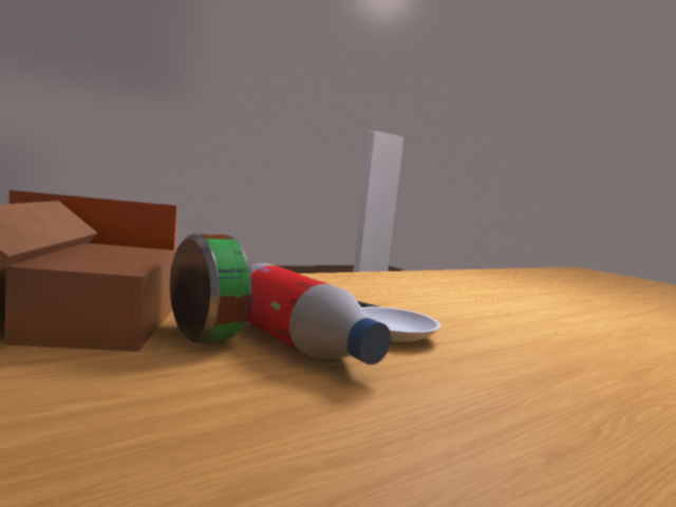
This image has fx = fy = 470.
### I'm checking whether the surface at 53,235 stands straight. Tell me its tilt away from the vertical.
53°

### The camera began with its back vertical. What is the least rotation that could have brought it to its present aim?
7°

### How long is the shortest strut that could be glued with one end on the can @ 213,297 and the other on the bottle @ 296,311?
1.6 cm

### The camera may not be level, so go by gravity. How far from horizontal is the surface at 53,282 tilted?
90°

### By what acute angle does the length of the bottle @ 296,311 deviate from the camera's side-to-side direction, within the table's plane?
51°

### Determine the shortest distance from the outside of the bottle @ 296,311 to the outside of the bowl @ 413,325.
3.0 cm

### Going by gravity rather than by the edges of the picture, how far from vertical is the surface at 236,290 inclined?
8°

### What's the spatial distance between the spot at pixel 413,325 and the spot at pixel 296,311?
16.1 cm

